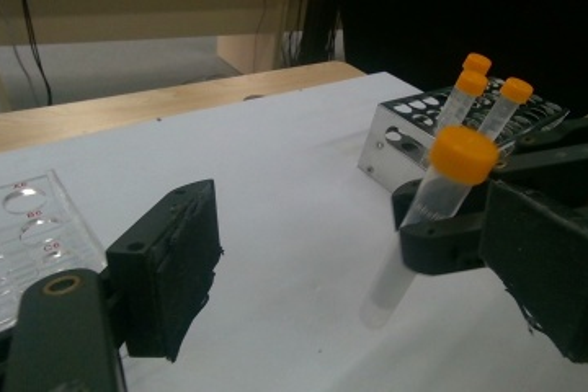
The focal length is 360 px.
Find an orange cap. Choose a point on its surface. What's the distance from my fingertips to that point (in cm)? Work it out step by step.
Where the fingertips would meet: pixel (344, 202), depth ≈ 11.2 cm
Orange cap: pixel (464, 152), depth ≈ 11.5 cm
Forward = object depth - fingertip depth = 11.5 - 11.2 = 0.3 cm
Right of the fingertips ≈ 3.9 cm
Down from the fingertips ≈ -1.6 cm
Straight-line distance = √(forward² + right² + down²) = √(0.3² + 3.9² + (-1.6)²) = 4.2 cm
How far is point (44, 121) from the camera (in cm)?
36.3
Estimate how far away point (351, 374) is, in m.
0.208
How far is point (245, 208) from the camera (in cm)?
29.7
